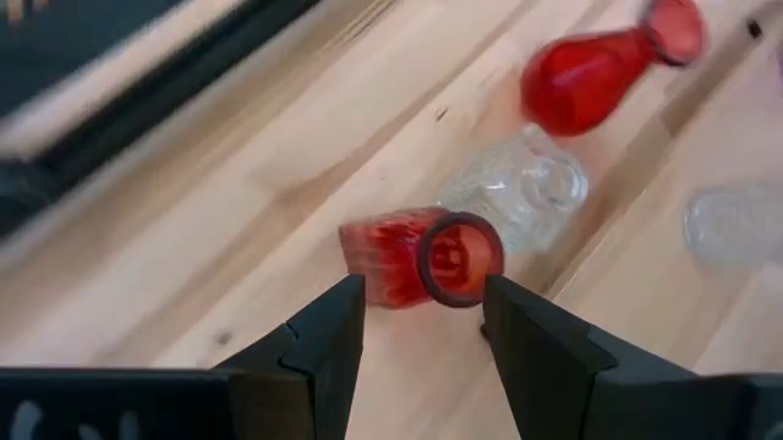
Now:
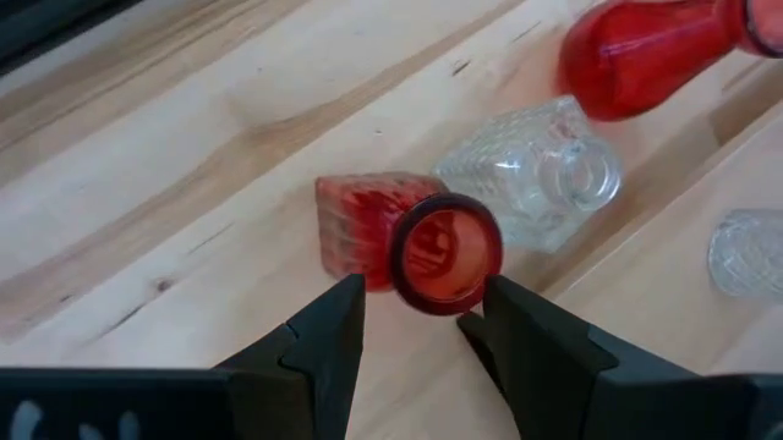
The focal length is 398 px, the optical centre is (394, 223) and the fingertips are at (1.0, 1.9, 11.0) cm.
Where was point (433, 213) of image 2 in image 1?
[444, 230]
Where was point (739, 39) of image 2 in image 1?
[651, 58]
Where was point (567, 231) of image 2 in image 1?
[555, 232]
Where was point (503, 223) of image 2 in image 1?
[501, 233]
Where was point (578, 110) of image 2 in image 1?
[542, 133]
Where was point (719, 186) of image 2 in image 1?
[680, 172]
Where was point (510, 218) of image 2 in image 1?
[507, 229]
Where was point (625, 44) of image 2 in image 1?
[571, 73]
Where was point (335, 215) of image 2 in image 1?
[362, 251]
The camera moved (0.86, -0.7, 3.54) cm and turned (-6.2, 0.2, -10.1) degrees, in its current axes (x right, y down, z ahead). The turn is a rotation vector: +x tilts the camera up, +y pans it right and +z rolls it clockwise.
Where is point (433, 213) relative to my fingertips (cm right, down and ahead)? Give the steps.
Match in image 1: (444, 230)
Lens distortion: small
Without the rotation = (444, 230) rotated by (6.2, -0.2, 10.1) degrees = (445, 196)
Disparity in y = 196 - 213 = -17 px
Pixels from centre = 196 - 223 = -27 px
Depth = (focal length × move down - pixels from centre × move ahead) / disparity = (398 × (-0.7) - (-27) × 3.54) / (-17) = (-278.6 - (-95.58)) / (-17) = -183.02 / (-17) = 10.8 cm
Right of the camera = (x - centre x) × depth / focal length = (433 - 394) × 10.8 / 398 = 1.1 cm
Down from the camera = (y - centre y) × depth / focal length = (213 - 223) × 10.8 / 398 = -0.3 cm
Offset = (right, down, depth) - fingertips = (1.1, -0.3, 10.8) - (1.0, 1.9, 11.0) = (0.1, -2.2, -0.2) cm
Between the fingers? no
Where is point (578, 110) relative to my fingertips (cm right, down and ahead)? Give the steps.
Match in image 1: (542, 133)
Lens distortion: small, but the parallax is too slight for a reliable depth
Estimated depth ≈ 17.4 cm
Right of the camera = (x - centre x) × depth / focal length = (578 - 394) × 17.4 / 398 = 8.0 cm
Down from the camera = (y - centre y) × depth / focal length = (110 - 223) × 17.4 / 398 = -4.9 cm
Offset = (right, down, depth) - fingertips = (8.0, -4.9, 17.4) - (1.0, 1.9, 11.0) = (7.0, -6.8, 6.4) cm
Between the fingers? no
